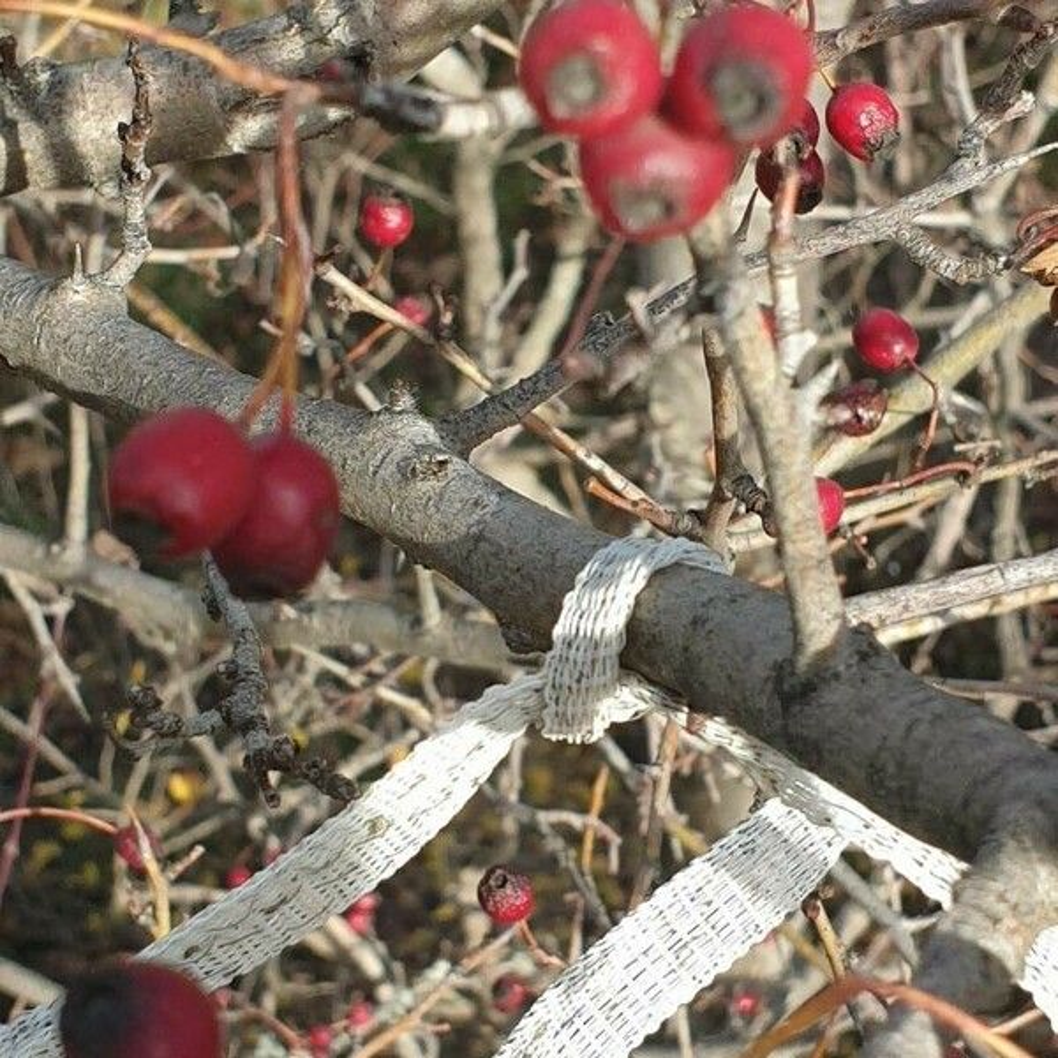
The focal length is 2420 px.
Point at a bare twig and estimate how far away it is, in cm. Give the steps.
Position in the image: (133, 180)
Endpoints: (124, 288), (138, 44)
Size in the image = √((138 - 124)² + (288 - 44)²) = 244 px
True size ≈ 3.5 cm
Depth = focal length × true size / size in the image = 2420 × 3.5 / 244 = 34.7 cm
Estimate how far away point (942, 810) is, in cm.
24.1
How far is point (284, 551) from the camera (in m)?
0.253
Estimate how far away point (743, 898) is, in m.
0.298
